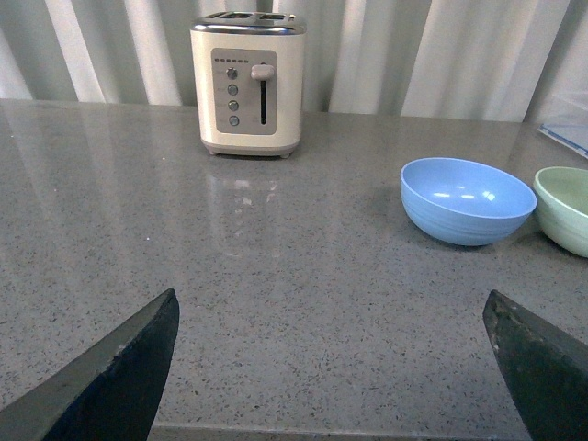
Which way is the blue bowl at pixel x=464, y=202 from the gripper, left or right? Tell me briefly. Right for the blue bowl.
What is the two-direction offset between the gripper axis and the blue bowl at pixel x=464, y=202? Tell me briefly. It's 19.3 cm right and 12.2 cm down.
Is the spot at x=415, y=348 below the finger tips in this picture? Yes.
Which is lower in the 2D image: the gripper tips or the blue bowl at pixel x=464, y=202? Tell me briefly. In the 2D image, the gripper tips appear lower than the blue bowl at pixel x=464, y=202.
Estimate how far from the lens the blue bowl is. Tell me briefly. I'd say 43.0 cm.
